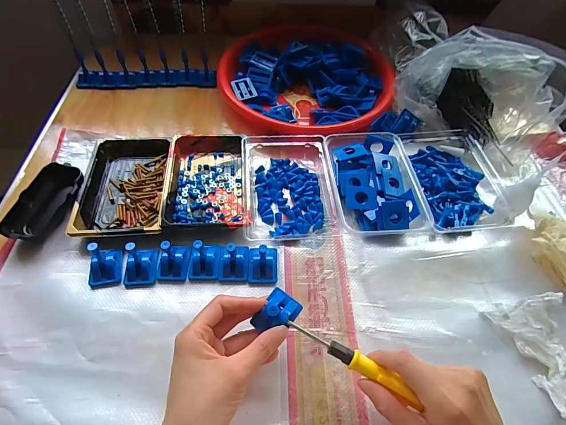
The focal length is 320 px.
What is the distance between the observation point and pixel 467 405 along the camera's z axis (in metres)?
0.24

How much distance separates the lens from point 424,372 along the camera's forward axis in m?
0.25

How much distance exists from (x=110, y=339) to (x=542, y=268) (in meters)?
0.50

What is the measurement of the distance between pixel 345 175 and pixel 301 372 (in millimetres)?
247

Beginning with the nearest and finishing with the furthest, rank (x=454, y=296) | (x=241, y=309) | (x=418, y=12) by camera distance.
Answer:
(x=241, y=309), (x=454, y=296), (x=418, y=12)

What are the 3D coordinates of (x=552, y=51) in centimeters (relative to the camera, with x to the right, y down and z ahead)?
(40.1, -23.9, 47.5)

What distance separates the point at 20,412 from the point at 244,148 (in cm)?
36.6

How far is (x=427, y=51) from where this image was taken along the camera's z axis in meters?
0.49

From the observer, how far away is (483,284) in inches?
15.05

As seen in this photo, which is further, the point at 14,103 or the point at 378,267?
the point at 14,103

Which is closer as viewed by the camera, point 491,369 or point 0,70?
point 491,369

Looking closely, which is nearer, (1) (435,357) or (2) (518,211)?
(1) (435,357)

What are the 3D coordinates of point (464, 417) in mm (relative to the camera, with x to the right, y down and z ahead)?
(131, 147, 230)

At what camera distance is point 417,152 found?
49.4 centimetres

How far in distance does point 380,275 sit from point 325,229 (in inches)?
3.43

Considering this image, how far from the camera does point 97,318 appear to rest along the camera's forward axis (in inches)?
13.28

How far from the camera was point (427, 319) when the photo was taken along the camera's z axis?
356 millimetres

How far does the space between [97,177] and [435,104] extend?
0.51m

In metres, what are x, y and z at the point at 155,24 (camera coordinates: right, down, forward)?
(-0.207, -0.304, 0.520)

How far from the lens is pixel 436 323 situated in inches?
13.91

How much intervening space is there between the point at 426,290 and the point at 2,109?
4.753ft

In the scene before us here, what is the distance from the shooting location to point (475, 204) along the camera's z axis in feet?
1.41

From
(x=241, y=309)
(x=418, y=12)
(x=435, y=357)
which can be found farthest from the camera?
(x=418, y=12)
